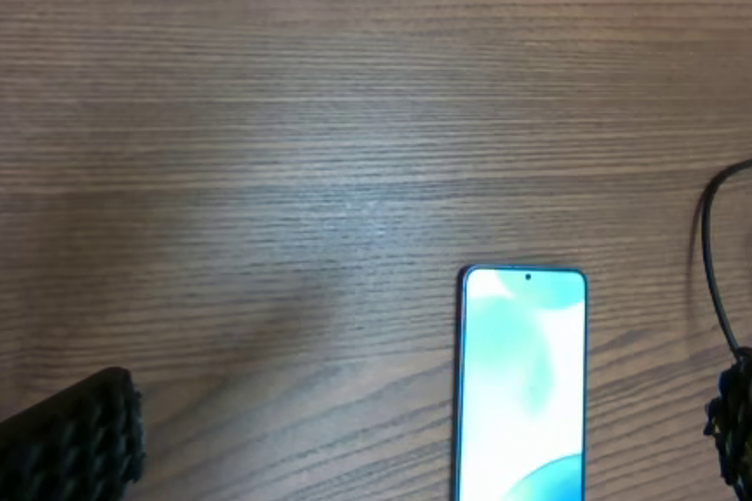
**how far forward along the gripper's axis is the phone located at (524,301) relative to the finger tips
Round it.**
about 18 cm

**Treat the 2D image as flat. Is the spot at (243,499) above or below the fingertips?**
below

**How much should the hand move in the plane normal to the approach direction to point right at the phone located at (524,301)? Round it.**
right: 6 cm, down: 11 cm

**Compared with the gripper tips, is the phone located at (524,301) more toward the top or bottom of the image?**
top

